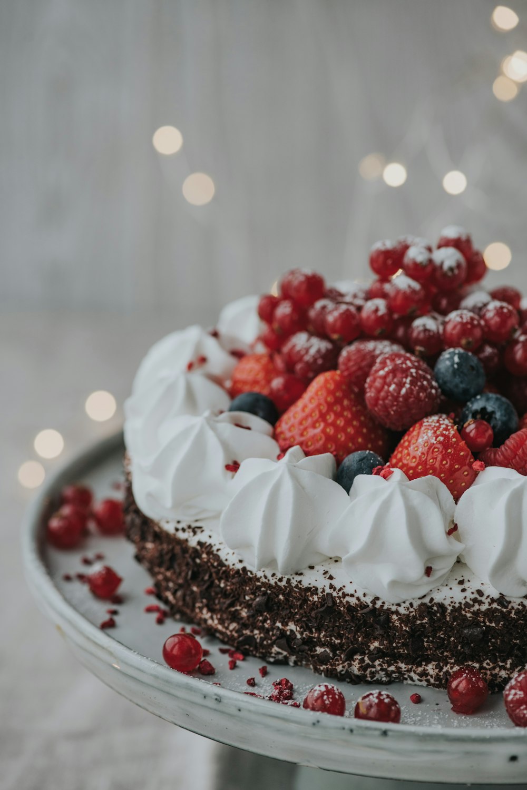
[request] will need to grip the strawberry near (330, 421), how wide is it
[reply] approximately 26 mm
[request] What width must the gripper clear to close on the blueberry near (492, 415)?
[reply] approximately 13 mm
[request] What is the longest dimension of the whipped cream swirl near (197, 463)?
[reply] approximately 37 mm
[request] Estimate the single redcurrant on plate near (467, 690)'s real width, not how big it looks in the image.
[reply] approximately 9 mm
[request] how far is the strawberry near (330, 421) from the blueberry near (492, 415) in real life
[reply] approximately 39 mm
